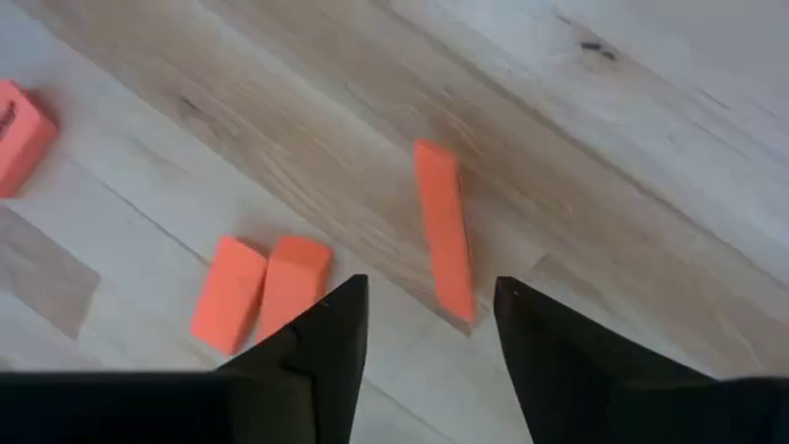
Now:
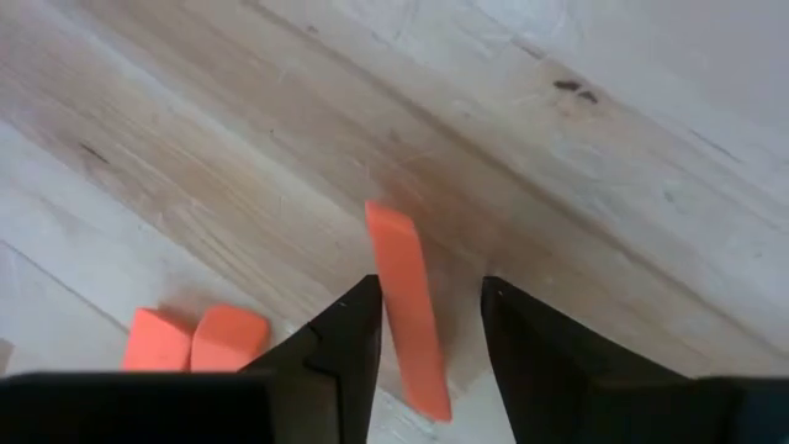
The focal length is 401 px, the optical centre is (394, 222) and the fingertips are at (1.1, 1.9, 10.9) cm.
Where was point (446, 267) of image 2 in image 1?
[483, 196]
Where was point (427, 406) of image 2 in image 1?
[455, 313]
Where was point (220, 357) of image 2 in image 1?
[291, 277]
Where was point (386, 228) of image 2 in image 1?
[430, 164]
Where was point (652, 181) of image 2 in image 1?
[658, 126]
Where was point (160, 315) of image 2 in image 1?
[241, 240]
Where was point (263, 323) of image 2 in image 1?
[327, 250]
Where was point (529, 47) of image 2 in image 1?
[561, 14]
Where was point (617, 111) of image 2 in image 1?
[631, 68]
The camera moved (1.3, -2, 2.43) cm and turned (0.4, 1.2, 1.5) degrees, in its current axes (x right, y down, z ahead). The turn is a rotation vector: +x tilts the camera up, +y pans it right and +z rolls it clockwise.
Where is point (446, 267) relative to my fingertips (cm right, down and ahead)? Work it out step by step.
Same point in image 1: (483, 196)
Lens distortion: small
Corrected for the turn = (483, 196) rotated by (-0.4, -1.2, -1.5) degrees = (474, 197)
Shift in y = 197 - 267 = -70 px
Pixels from centre = 197 - 222 = -25 px
Depth = (focal length * move down - pixels from centre * move ahead) / shift = (401 * (-2) - (-25) * 2.43) / (-70) = (-802 - (-60.75)) / (-70) = -741.25 / (-70) = 10.6 cm
Right of the camera = (x - centre x) * depth / focal length = (446 - 394) * 10.6 / 401 = 1.4 cm
Down from the camera = (y - centre y) * depth / focal length = (267 - 222) * 10.6 / 401 = 1.2 cm
From the fingertips = (right, down, depth) - fingertips = (1.4, 1.2, 10.6) - (1.1, 1.9, 10.9) = (0.3, -0.7, -0.3) cm
Is that point where the fingertips would close? yes
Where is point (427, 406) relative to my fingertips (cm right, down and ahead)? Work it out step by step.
Same point in image 1: (455, 313)
Lens distortion: small
Corrected for the turn = (455, 313) rotated by (-0.4, -1.2, -1.5) degrees = (449, 314)
Shift in y = 314 - 406 = -92 px
Pixels from centre = 314 - 222 = 92 px
Depth = (focal length * move down - pixels from centre * move ahead) / shift = (401 * (-2) - 92 * 2.43) / (-92) = (-802 - 223.56) / (-92) = -1025.56 / (-92) = 11.1 cm
Right of the camera = (x - centre x) * depth / focal length = (427 - 394) * 11.1 / 401 = 0.9 cm
Down from the camera = (y - centre y) * depth / focal length = (406 - 222) * 11.1 / 401 = 5.1 cm
From the fingertips = (right, down, depth) - fingertips = (0.9, 5.1, 11.1) - (1.1, 1.9, 10.9) = (-0.2, 3.2, 0.2) cm
Is that point where the fingertips would close? no
